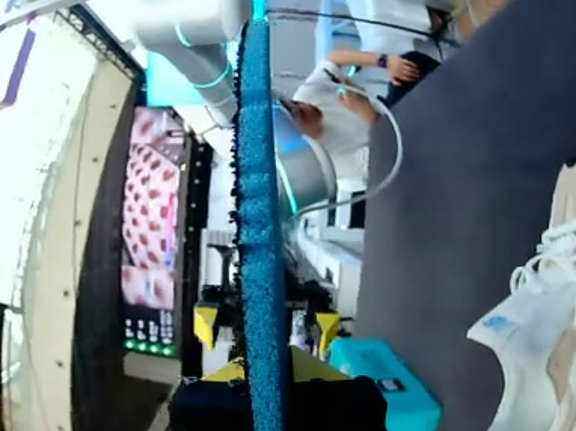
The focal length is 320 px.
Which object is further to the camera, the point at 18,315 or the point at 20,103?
the point at 18,315

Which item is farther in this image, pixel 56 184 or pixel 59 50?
pixel 56 184

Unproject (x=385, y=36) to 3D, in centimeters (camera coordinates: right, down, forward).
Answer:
(61.6, -112.4, 171.7)

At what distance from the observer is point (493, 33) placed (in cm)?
36.0

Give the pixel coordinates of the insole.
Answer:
(258, 235)

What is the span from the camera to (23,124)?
344.8 cm

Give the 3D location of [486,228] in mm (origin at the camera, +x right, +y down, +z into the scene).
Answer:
(301, 17, 417)

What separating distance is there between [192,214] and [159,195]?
0.829 meters

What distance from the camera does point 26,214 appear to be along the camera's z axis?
396.7 centimetres

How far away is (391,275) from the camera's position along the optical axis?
0.797 meters

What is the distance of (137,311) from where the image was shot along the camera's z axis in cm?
608.9

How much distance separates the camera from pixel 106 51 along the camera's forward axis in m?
4.515

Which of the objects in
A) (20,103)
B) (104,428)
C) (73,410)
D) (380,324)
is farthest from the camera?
(104,428)

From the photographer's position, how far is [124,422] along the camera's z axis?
551.0cm

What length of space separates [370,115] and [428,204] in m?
0.592

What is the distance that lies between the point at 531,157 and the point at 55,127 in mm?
5873

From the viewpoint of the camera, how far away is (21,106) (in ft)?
10.813

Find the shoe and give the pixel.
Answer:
(560, 311)

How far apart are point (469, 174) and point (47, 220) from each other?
19.528ft
